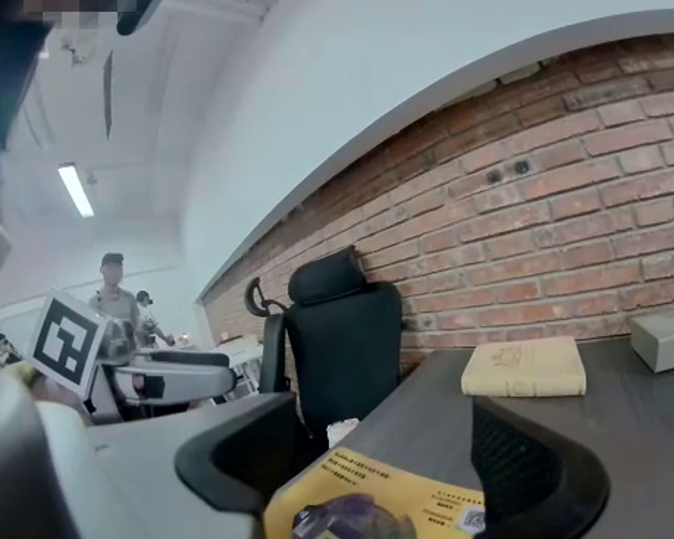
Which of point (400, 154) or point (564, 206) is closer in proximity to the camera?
point (564, 206)

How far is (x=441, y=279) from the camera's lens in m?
0.584

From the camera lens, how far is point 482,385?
317mm

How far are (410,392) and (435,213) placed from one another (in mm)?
476

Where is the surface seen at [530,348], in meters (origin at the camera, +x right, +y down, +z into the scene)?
(0.392, 0.159, 0.329)

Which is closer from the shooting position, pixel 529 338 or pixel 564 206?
pixel 564 206

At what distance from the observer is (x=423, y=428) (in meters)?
0.306

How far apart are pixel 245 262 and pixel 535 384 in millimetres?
1777

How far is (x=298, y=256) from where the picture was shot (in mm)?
1116

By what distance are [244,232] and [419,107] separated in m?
1.083

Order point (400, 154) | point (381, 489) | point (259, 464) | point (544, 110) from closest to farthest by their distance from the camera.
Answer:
1. point (259, 464)
2. point (381, 489)
3. point (544, 110)
4. point (400, 154)

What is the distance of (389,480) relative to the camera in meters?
0.220

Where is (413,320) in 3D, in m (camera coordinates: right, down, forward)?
(0.244, 0.165, 0.670)

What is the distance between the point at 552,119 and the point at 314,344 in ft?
3.249

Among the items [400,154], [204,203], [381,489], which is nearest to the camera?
[381,489]

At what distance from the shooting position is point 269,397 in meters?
0.077

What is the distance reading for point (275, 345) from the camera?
2.688 feet

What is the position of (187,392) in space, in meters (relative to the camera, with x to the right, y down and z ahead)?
(-0.132, 0.100, 0.160)

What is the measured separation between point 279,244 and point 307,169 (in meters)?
0.569

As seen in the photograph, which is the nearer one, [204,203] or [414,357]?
[414,357]

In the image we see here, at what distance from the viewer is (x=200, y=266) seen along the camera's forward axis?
2.471 m

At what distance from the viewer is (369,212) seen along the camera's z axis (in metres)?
0.751

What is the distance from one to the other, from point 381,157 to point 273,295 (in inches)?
40.95
